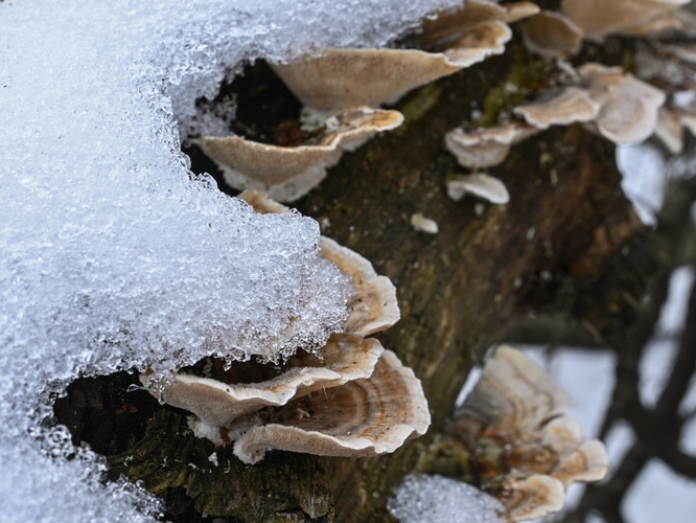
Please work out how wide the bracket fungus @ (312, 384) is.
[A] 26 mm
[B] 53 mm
B
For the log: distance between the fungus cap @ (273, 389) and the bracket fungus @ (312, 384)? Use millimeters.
8 mm
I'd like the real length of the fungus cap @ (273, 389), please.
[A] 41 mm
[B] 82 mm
A
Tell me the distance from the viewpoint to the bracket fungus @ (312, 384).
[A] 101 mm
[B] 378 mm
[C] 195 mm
C
